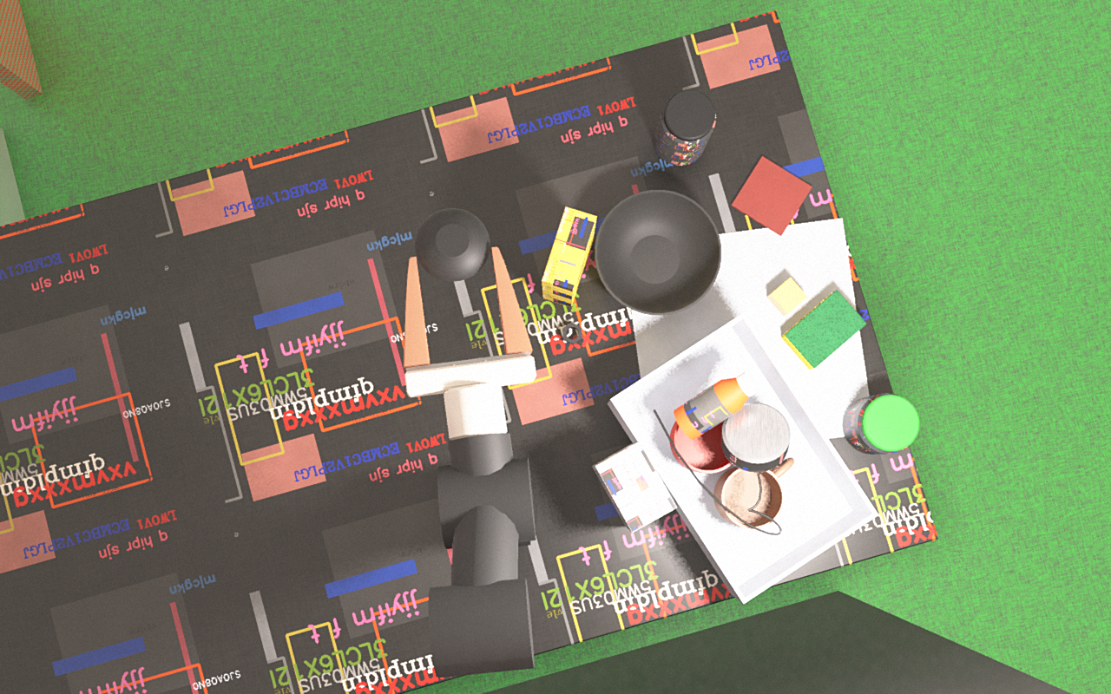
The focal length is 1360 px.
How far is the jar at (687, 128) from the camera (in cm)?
169.4
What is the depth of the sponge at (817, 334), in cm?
180.1
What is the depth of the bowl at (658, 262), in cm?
179.5
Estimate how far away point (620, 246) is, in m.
1.82
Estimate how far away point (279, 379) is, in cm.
181.8
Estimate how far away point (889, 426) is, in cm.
169.2
